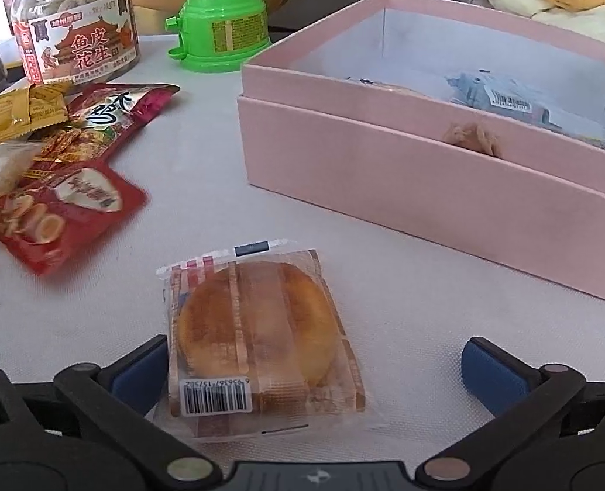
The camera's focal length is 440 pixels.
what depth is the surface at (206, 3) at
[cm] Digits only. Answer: 31.4
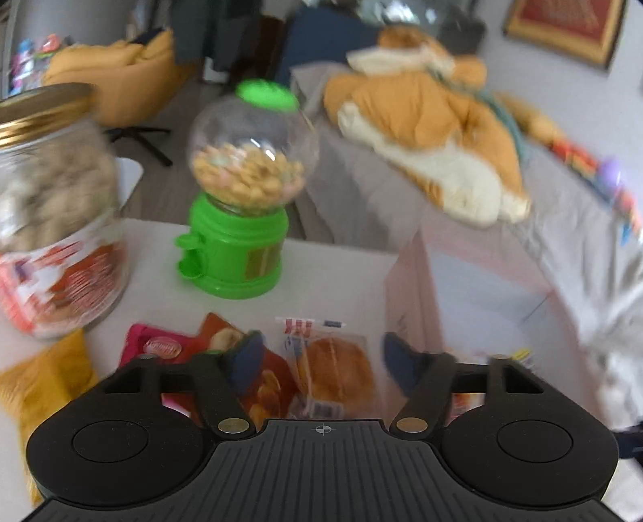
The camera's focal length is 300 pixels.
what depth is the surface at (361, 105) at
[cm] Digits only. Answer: 80.6
